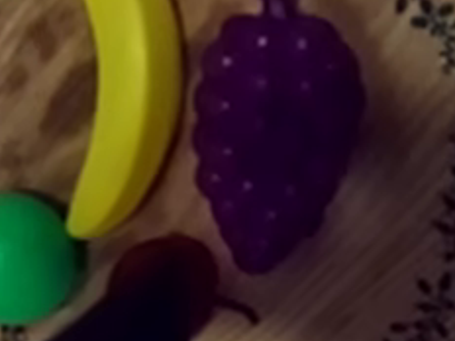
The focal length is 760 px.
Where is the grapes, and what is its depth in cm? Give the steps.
Pixel: (273, 138)
Edges: (196, 86), (352, 157)
Size in pixels = sqrt((352 - 196)**2 + (157 - 86)**2) = 171 px
Physical size ~ 6.8 cm
Depth = focal length * physical size / size in pixels = 760 * 6.8 / 171 = 30.2 cm
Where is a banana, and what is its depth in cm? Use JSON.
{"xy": [128, 69], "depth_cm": 31.8}
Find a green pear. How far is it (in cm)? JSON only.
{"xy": [10, 257], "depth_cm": 32.5}
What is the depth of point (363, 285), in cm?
34.1
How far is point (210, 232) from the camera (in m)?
0.357
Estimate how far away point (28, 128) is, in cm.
37.1
